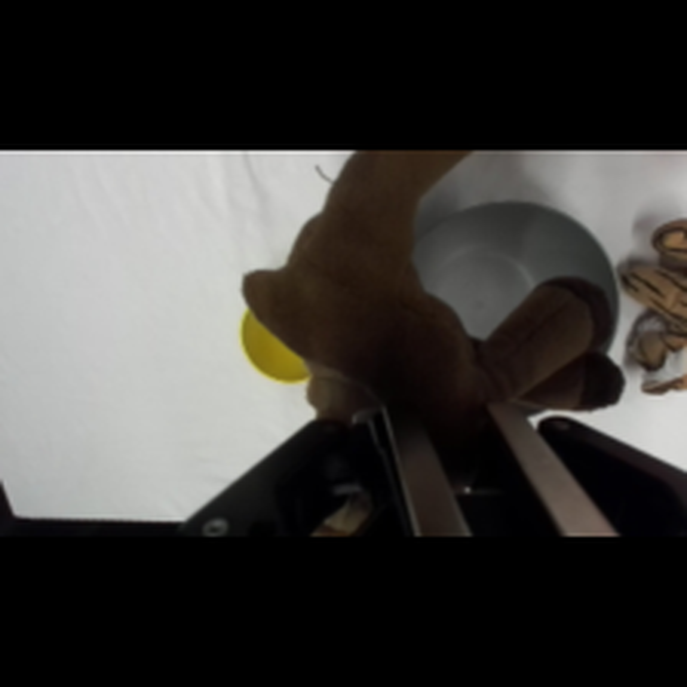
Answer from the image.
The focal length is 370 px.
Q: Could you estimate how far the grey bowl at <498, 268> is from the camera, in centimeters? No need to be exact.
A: 34
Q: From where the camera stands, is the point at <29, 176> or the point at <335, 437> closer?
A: point at <335, 437>
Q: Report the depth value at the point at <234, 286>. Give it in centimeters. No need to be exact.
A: 38
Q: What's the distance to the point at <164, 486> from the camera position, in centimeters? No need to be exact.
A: 47
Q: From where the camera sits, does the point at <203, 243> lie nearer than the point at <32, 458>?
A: Yes
